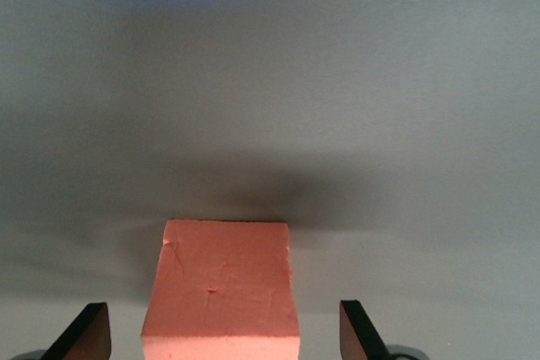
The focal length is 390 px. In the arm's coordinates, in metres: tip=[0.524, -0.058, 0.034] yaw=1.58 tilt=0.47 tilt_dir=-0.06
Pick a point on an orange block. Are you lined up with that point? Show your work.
Orange block: pixel (220, 336)
Where the gripper would land: (225, 308)
Gap right in the image: about 0.001 m
Gap up in the image: about 0.012 m (measured in the arm's xy plane; from this camera angle, the point appears below the landing spot)
Image right, in the arm's axes = (cos(yaw), sin(yaw)) = (cos(1.58), sin(1.58)) = (-0.009, 1.000)
Image up, in the arm's axes = (-sin(yaw), cos(yaw)) = (-1.000, -0.009)
Move = gap right * image right + gap up * image up = 0.001 * (-0.009, 1.000) + 0.012 * (-1.000, -0.009) = (-0.012, 0.001) m
Goal = tip + move = (0.524, -0.058) + (-0.012, 0.001) = (0.512, -0.057) m
Distance to move = sqrt((-0.012)^2 + 0.001^2) = 0.012 m
Lined up (within 0.02 m)? 0.012 < 0.02, so yes
